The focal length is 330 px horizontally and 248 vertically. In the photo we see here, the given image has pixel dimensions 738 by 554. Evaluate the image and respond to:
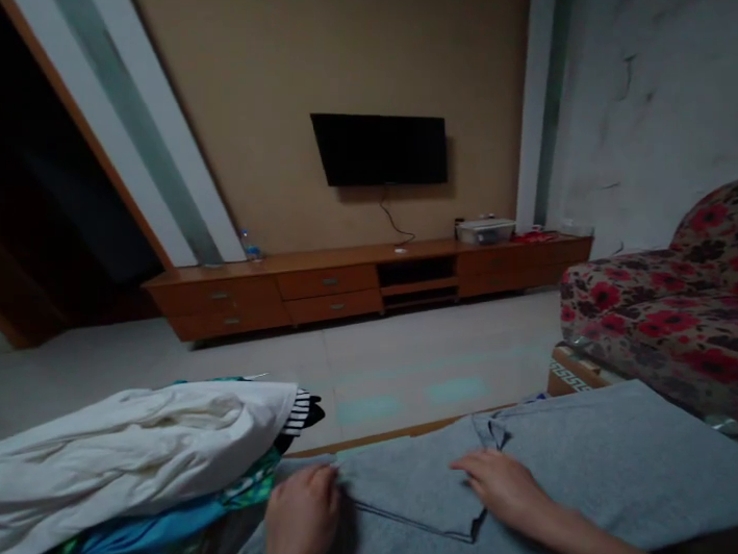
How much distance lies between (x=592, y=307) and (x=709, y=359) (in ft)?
1.474

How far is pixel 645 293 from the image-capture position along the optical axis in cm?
101.3

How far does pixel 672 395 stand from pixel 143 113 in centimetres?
252.2

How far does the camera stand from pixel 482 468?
30.9cm

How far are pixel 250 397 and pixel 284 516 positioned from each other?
26.9 centimetres

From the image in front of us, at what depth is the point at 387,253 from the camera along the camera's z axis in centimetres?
209.6

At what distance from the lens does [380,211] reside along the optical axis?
222.7 centimetres

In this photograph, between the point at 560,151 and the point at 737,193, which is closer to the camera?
the point at 737,193

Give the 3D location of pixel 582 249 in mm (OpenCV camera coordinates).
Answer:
(1542, -293, 2170)

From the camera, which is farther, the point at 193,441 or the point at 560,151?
the point at 560,151

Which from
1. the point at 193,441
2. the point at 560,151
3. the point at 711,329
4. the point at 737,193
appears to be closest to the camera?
the point at 193,441

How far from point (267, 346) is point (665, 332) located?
195.8cm

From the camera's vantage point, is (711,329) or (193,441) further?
(711,329)

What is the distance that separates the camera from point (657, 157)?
159.3 cm

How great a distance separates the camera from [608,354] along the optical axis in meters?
1.022

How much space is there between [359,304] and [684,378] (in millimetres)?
1592

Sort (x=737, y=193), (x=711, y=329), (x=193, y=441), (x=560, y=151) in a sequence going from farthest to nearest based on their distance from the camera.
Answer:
(x=560, y=151)
(x=737, y=193)
(x=711, y=329)
(x=193, y=441)

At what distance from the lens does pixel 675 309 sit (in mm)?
844

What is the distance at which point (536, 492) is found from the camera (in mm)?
256

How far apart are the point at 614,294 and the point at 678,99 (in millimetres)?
1373

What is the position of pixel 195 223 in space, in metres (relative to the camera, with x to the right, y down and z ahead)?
(-0.840, -0.331, 2.018)

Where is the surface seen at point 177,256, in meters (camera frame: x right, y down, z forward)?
(-0.992, -0.118, 2.122)

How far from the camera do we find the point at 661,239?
160.6 cm
